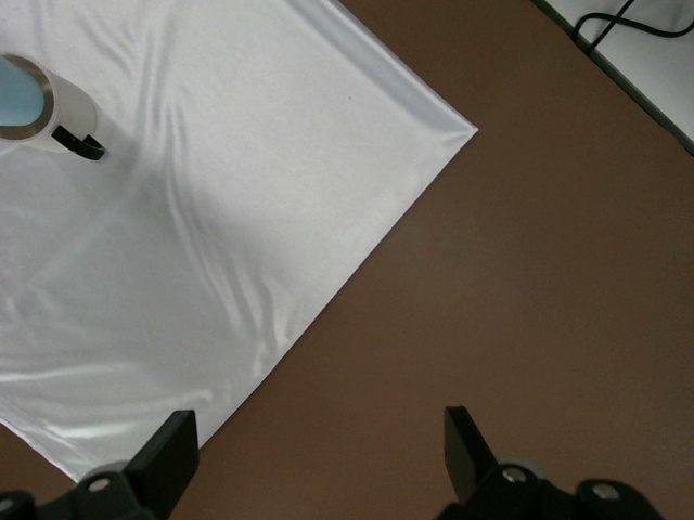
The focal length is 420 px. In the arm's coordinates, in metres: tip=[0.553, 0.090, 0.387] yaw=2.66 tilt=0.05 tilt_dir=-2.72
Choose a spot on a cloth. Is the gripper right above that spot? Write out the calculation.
Cloth: pixel (268, 135)
Where the gripper would land: (330, 283)
Error right in the image ≈ -0.075 m
Error up in the image ≈ 0.191 m
Image right, in the arm's axes = (cos(yaw), sin(yaw)) = (cos(2.66), sin(2.66)) = (-0.886, 0.463)
Image up, in the arm's axes = (-sin(yaw), cos(yaw)) = (-0.463, -0.886)
Move = error right × image right + error up × image up = -0.075 × (-0.886, 0.463) + 0.191 × (-0.463, -0.886) = (-0.022, -0.204) m
Target = tip + move = (0.553, 0.090) + (-0.022, -0.204) = (0.531, -0.114) m
Distance to move = √((-0.022)² + (-0.204)²) = 0.205 m
Lined up (within 0.02 m)? 0.205 ≥ 0.02, so no
